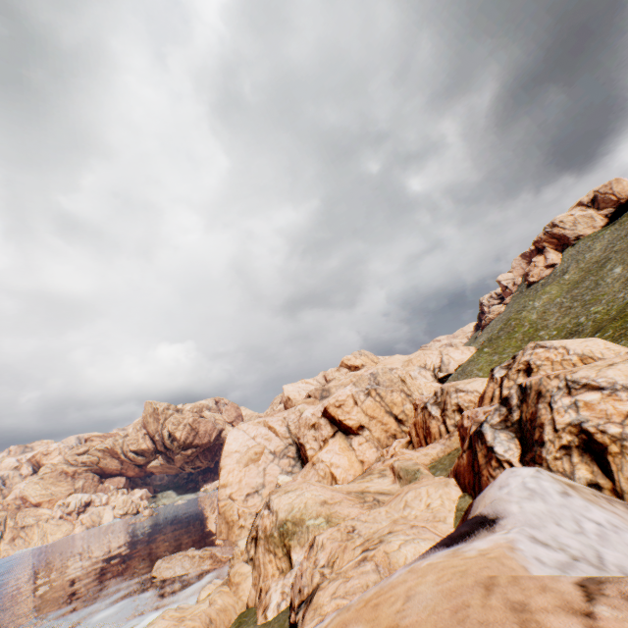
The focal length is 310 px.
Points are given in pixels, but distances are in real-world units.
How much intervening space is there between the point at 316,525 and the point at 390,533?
34.7 ft

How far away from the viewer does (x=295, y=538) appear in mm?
24172

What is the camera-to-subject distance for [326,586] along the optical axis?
13.7m

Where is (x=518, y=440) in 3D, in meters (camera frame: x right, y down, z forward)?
(11.06, 6.81, 16.97)

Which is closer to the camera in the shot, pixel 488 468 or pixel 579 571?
pixel 579 571

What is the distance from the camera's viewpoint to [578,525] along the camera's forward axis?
14.1ft

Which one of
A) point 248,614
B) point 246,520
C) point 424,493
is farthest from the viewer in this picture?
point 246,520

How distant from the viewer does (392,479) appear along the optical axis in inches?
1314

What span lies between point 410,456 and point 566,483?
35.2 meters

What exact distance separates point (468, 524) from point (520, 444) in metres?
15.6

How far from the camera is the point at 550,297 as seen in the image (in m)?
72.2

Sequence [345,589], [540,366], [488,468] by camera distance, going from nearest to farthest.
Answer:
[345,589] → [488,468] → [540,366]

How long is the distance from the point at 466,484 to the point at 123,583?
5516 cm

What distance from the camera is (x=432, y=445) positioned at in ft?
127

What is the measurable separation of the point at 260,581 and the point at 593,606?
2961cm

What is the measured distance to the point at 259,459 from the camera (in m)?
69.4

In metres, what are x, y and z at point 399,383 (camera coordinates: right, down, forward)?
(18.65, 15.02, 68.19)

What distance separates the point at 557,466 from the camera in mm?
13227

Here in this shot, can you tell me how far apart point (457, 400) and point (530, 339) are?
33.8 m

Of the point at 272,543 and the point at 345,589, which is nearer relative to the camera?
the point at 345,589

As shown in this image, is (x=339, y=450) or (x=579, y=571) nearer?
(x=579, y=571)

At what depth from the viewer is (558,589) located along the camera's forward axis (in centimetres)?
254

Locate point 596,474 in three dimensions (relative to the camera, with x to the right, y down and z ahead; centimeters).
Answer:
(1107, 629, 1232)
